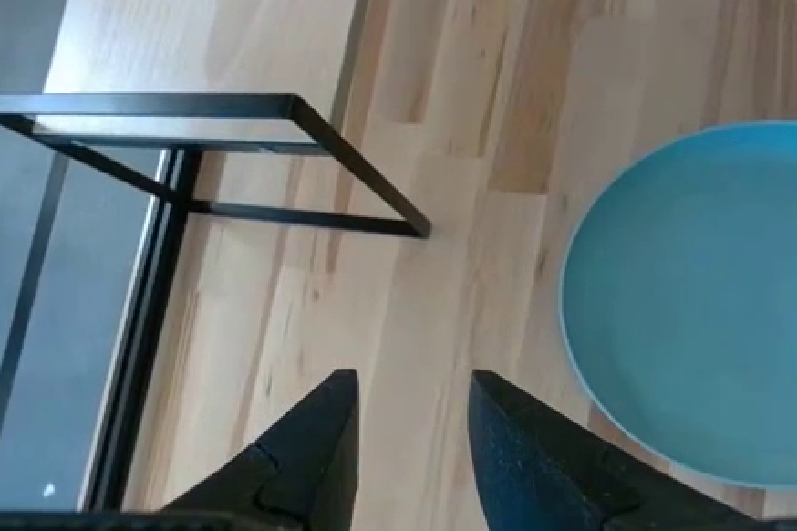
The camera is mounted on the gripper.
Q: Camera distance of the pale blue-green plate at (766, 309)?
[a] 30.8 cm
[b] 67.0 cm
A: [a] 30.8 cm
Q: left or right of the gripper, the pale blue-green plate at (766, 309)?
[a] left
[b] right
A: [b] right
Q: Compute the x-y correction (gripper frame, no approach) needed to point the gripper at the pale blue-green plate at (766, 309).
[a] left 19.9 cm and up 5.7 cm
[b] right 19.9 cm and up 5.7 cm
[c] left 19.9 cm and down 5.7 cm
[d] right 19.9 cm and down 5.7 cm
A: [d] right 19.9 cm and down 5.7 cm
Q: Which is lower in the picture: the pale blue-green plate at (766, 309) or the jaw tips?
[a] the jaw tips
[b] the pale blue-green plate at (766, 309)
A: [a] the jaw tips
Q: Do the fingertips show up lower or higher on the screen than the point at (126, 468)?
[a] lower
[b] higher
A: [b] higher
